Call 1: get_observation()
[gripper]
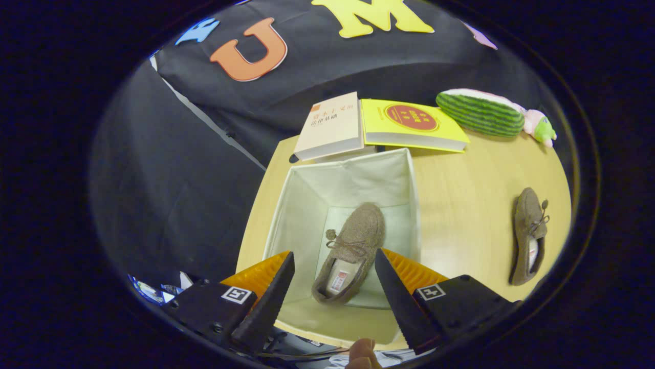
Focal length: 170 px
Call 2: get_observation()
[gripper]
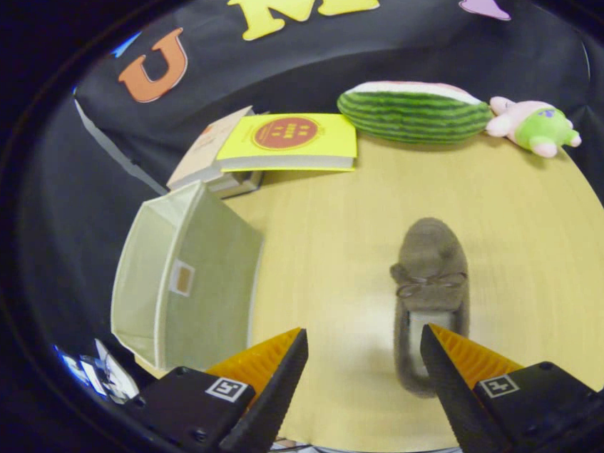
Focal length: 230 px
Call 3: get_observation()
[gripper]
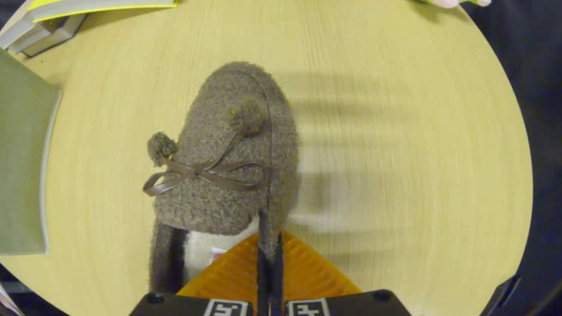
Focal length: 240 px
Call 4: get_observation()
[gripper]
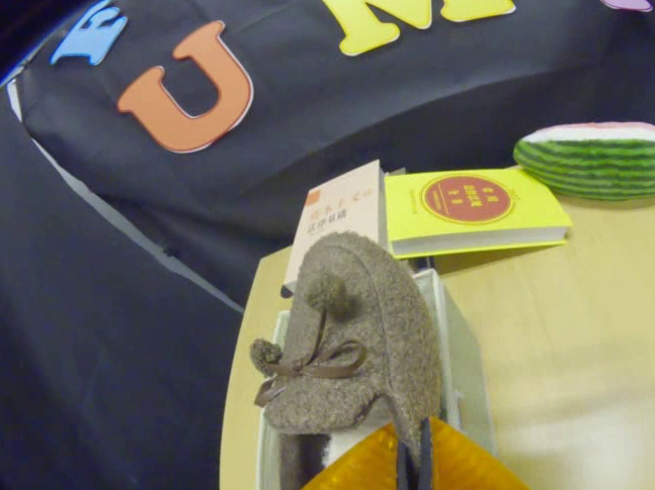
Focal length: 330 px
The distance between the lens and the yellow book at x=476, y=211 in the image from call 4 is 45 cm.
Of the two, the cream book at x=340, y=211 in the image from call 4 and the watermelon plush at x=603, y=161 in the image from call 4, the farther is the cream book.
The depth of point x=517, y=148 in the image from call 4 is 49 cm.
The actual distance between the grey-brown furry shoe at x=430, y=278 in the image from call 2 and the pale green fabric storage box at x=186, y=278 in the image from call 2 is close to 28 cm.
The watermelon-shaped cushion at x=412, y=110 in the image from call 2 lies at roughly 32 cm from the camera.
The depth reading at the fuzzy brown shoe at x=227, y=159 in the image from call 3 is 13 cm.
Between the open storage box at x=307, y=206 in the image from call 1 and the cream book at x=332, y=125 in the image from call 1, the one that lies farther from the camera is the cream book.
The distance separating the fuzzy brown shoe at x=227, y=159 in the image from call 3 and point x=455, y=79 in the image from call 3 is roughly 30 cm.
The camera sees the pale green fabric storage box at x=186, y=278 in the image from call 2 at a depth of 26 cm.
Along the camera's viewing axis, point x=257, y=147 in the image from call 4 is 72 cm out.
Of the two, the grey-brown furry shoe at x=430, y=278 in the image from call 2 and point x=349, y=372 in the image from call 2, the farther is point x=349, y=372 in the image from call 2.
